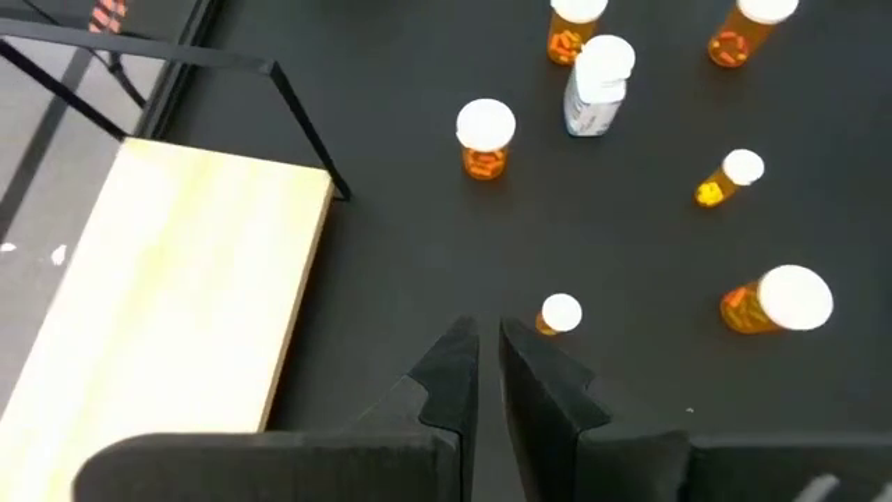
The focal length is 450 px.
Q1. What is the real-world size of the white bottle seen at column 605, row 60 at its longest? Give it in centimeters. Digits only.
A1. 8.7

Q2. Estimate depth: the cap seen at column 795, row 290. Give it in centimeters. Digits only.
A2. 31.7

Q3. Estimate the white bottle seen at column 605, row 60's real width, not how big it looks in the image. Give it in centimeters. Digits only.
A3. 4.9

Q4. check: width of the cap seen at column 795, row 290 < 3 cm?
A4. No.

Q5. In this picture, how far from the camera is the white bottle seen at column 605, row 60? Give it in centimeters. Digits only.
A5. 35.4

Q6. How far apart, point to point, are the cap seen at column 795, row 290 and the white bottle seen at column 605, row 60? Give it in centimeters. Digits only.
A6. 22.0

